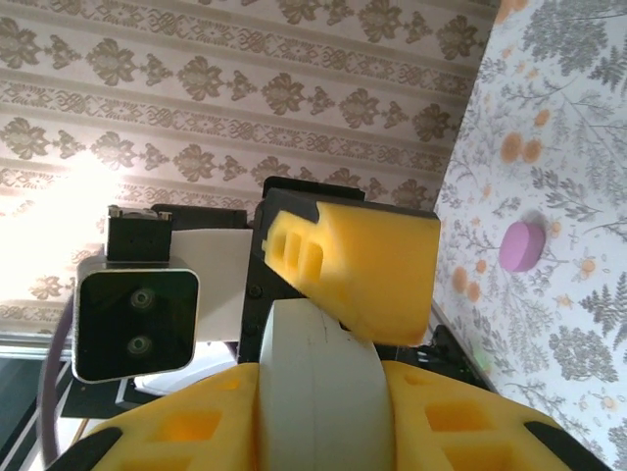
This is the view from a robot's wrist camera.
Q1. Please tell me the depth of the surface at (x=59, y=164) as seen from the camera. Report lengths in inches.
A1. 25

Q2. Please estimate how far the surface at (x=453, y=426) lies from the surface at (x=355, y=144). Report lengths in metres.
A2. 0.67

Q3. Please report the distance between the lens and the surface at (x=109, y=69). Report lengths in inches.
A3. 23

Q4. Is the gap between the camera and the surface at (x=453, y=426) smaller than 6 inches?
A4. yes

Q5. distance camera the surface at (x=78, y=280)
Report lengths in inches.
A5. 5

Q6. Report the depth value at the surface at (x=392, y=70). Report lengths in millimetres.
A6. 649

